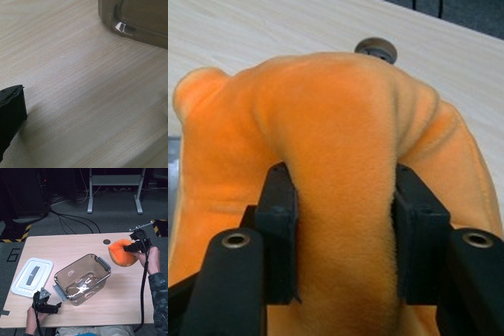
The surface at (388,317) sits 8.7 cm from the camera.
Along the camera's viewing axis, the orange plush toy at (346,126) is 9.0 cm out.
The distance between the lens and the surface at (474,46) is 40.4 cm.
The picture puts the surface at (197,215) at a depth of 13.9 cm.
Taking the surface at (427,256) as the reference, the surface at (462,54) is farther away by 32.0 cm.
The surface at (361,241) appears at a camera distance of 8.5 cm.
